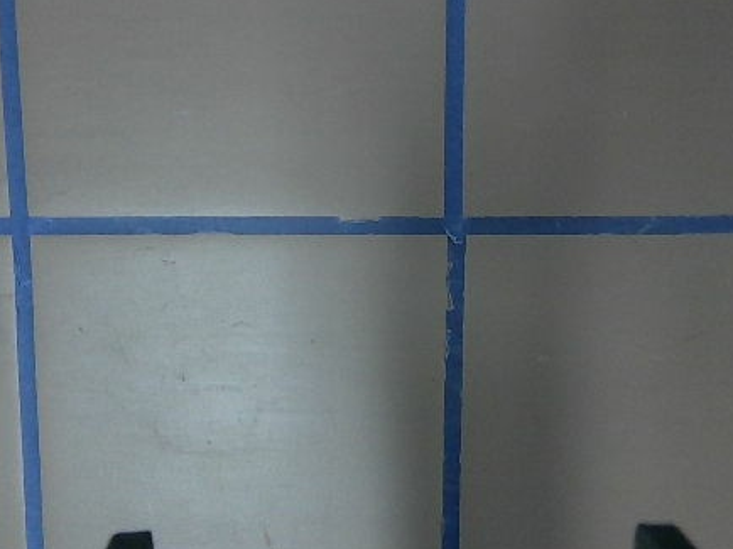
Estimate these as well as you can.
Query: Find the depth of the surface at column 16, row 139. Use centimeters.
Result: 41.9 cm
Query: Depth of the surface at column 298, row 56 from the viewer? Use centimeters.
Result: 41.7 cm
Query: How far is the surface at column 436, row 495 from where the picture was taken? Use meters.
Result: 0.453 m
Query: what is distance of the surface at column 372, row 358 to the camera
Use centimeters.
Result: 44.1 cm
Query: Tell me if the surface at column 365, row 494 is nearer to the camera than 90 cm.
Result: yep
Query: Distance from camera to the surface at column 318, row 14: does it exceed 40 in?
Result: nope
